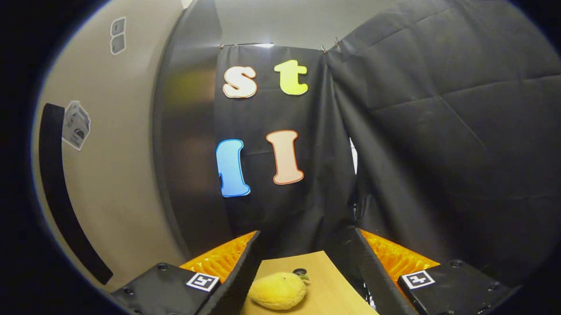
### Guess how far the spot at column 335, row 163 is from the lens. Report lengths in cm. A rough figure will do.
98 cm

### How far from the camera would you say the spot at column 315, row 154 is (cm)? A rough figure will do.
104 cm

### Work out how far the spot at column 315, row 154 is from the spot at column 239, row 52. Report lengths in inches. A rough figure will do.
33 in

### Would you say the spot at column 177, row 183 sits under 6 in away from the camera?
No

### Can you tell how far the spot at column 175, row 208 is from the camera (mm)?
254 mm

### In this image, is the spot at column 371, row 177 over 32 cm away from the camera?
Yes

